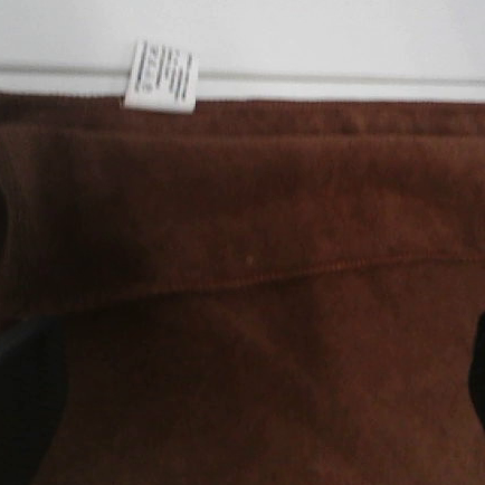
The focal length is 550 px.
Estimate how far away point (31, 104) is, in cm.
19.6
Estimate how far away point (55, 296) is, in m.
0.180
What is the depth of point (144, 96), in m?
0.213
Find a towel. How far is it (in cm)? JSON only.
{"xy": [283, 300], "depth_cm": 21.8}
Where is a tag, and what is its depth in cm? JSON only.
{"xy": [161, 75], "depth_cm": 21.9}
